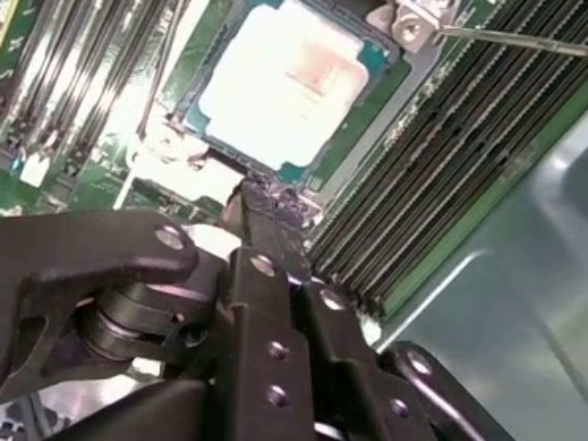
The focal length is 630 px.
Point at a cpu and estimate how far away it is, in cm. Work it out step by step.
Location: (296, 67)
Opposite edges: (242, 152), (327, 19)
Size in pixels = sqrt((327 - 242)**2 + (152 - 19)**2) = 158 px
Real size ~ 4.8 cm
Depth = focal length * real size / size in pixels = 630 * 4.8 / 158 = 19.1 cm
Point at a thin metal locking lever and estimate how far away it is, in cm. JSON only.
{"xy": [528, 41], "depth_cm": 14.8}
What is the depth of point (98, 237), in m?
0.102
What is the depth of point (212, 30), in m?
0.194
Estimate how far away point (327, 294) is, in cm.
13.0
